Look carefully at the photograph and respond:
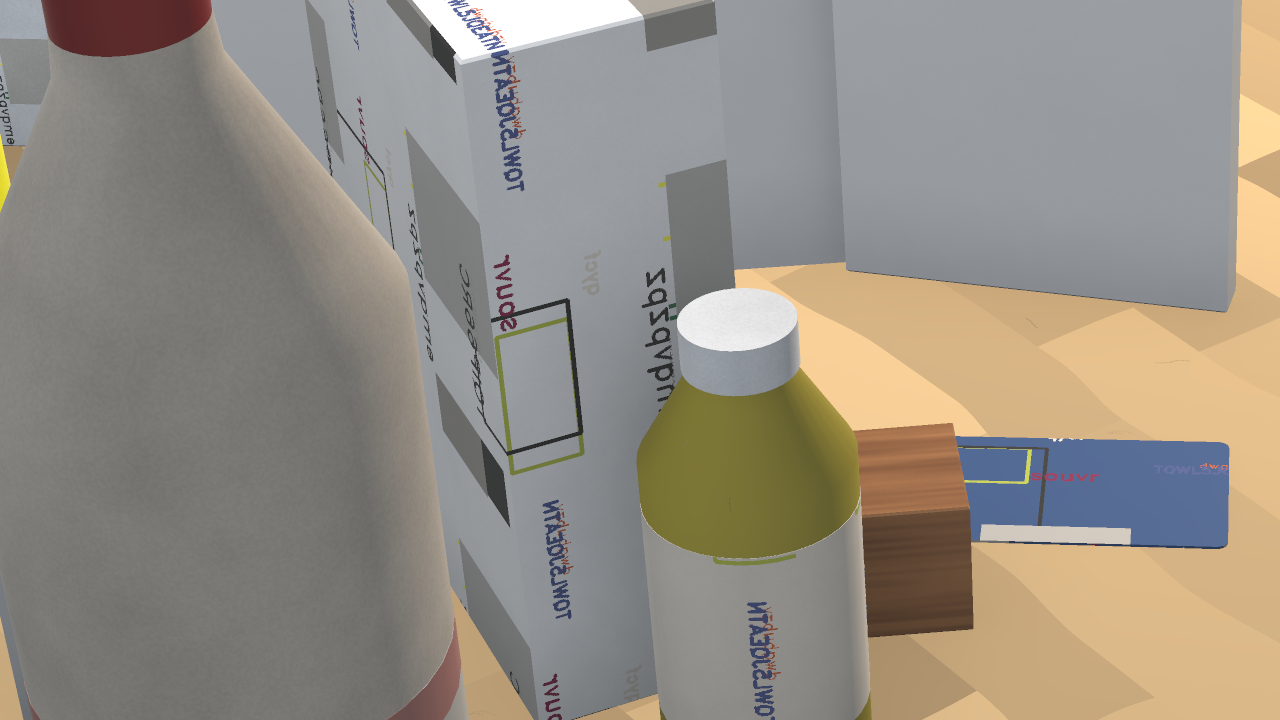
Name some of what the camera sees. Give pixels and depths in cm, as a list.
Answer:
- card (1097, 491): 95.5 cm

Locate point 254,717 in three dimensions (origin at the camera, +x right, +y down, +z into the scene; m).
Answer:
(-0.074, 0.068, 0.621)

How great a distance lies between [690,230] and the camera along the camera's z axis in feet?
2.697

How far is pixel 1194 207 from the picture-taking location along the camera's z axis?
3.327ft

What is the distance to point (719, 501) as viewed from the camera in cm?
80.3

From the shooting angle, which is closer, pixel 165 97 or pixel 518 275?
pixel 165 97

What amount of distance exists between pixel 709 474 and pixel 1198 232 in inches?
10.82

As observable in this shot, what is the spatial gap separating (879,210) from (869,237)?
1.1 cm

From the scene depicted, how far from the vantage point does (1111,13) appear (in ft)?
3.244

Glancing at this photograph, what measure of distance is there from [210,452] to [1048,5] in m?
0.470

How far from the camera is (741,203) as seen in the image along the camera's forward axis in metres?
1.069

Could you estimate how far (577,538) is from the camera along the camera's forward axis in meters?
0.855

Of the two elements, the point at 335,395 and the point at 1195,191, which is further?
the point at 1195,191

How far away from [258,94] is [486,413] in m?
0.249

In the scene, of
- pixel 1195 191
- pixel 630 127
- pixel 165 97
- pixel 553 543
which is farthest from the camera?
pixel 1195 191

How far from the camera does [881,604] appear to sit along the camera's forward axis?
0.899m

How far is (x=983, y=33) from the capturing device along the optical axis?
1.007 meters

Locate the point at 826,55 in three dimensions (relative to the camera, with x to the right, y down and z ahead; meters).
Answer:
(0.060, -0.097, 1.041)
